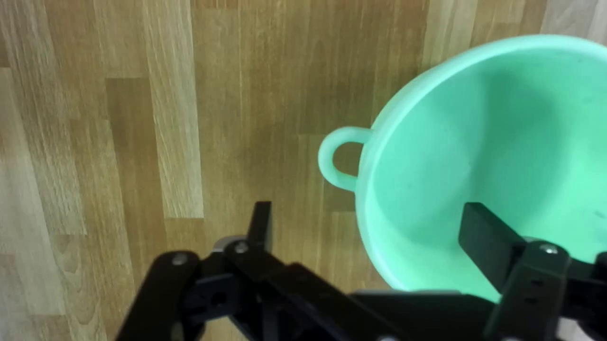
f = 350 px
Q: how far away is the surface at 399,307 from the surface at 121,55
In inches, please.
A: The surface at 399,307 lies at a distance from the surface at 121,55 of about 8.1 inches.
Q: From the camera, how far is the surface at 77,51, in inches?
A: The surface at 77,51 sits 8.1 inches from the camera.
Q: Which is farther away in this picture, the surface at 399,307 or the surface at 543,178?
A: Looking at the surface at 399,307 and the surface at 543,178, the one further back is the surface at 543,178.
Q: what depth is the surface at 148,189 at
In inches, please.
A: Along the camera's viewing axis, the surface at 148,189 is 9.3 inches out.
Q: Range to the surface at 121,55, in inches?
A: Seen from the camera, the surface at 121,55 lies at a depth of 8.1 inches.
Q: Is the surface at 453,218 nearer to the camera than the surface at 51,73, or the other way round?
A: From the camera's viewpoint, the closer of the surface at 51,73 and the surface at 453,218 is the surface at 51,73.
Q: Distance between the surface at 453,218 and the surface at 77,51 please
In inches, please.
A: The surface at 77,51 lies at a distance from the surface at 453,218 of about 10.3 inches.
